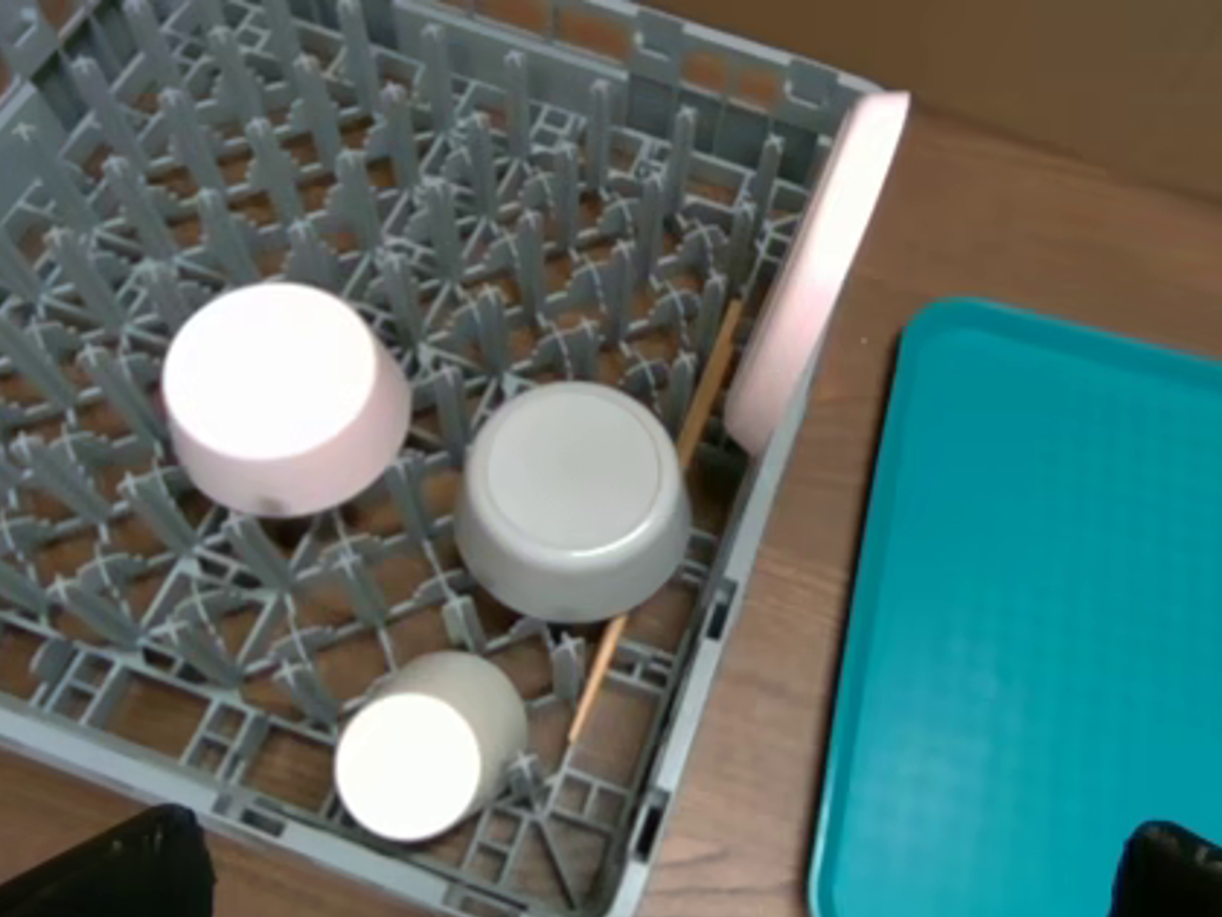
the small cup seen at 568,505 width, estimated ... 103 mm.
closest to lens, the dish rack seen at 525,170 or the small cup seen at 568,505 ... The small cup.
